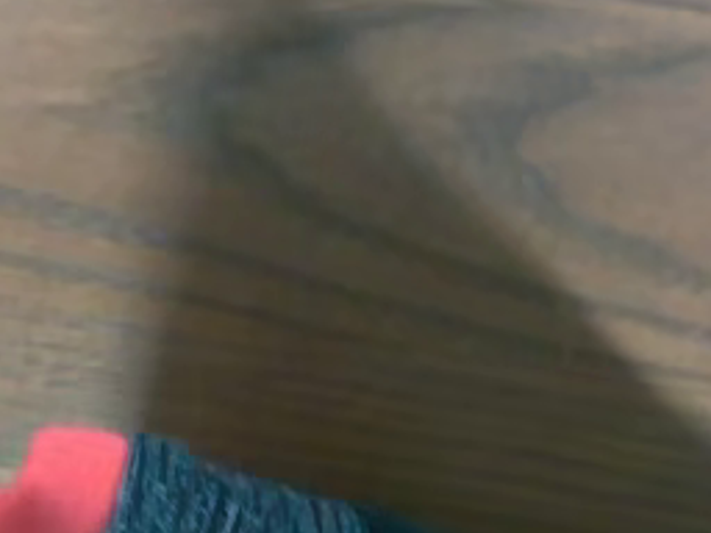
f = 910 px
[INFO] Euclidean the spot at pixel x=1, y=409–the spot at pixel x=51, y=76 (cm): 9.9
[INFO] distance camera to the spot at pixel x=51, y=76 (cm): 25.8
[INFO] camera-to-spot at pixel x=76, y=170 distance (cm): 25.6
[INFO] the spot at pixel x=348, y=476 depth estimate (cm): 25.6
